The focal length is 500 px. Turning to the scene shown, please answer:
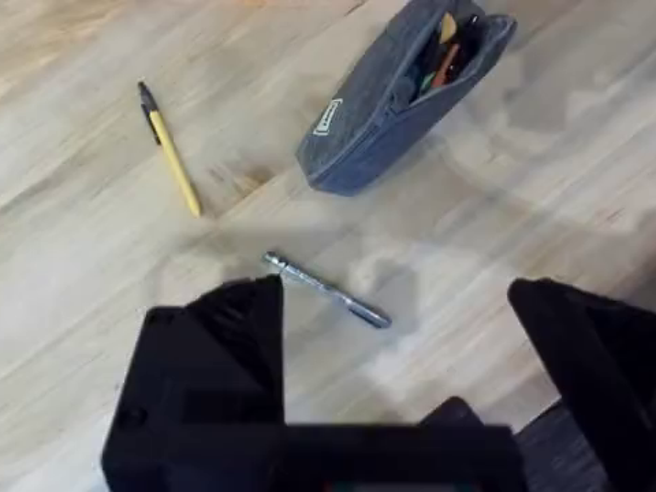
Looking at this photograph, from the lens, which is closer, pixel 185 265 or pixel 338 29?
pixel 185 265

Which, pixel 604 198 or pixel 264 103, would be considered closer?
pixel 264 103

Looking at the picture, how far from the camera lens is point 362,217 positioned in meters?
0.515

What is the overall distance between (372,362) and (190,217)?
23.5 cm

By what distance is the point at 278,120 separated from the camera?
1.666 feet

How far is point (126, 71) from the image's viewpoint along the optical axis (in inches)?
19.28

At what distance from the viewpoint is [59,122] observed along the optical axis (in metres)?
0.478

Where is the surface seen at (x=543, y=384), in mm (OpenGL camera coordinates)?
(220, -143, -532)

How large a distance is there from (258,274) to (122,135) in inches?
7.70

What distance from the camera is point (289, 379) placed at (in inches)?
19.53

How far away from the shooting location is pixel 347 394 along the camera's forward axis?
1.654 feet

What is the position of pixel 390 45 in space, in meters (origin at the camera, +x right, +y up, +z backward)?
(0.057, 0.185, -0.469)

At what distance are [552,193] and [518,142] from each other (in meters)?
0.064

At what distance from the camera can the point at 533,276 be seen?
0.536 meters

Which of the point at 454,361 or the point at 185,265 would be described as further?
the point at 454,361

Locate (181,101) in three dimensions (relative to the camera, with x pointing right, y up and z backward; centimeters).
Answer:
(-14.9, 14.6, -49.6)

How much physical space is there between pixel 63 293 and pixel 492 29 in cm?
48.2

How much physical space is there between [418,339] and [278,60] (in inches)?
12.58

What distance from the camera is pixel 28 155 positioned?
1.551 ft

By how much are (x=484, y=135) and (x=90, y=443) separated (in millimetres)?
504

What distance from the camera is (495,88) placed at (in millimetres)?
540
